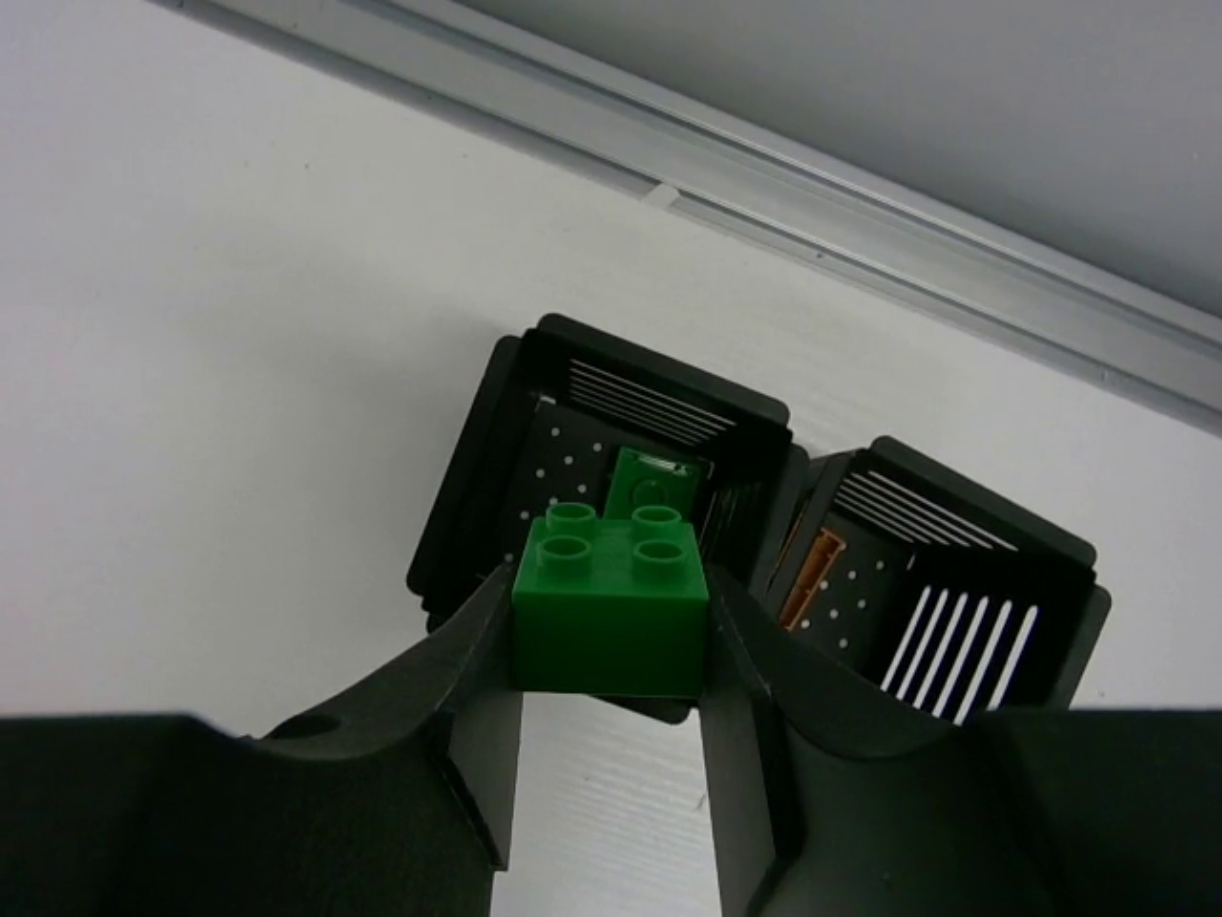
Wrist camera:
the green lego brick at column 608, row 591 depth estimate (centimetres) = 12.1
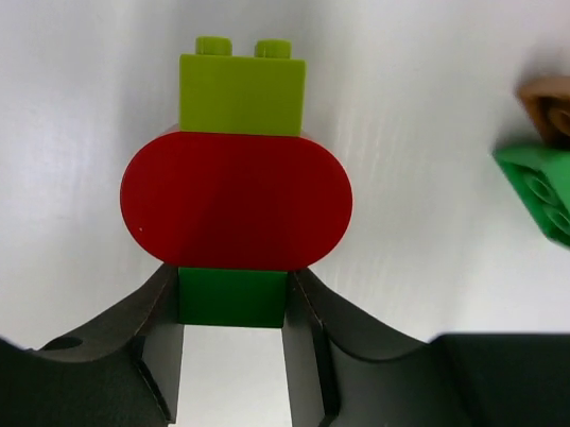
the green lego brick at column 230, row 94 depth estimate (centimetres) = 10.5
